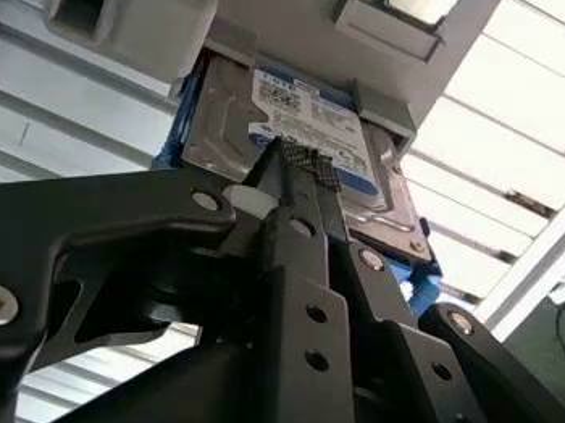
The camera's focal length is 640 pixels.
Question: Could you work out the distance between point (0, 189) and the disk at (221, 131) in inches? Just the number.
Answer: 6.4

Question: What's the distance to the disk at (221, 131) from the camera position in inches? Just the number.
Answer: 9.8

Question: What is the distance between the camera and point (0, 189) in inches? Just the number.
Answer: 3.5

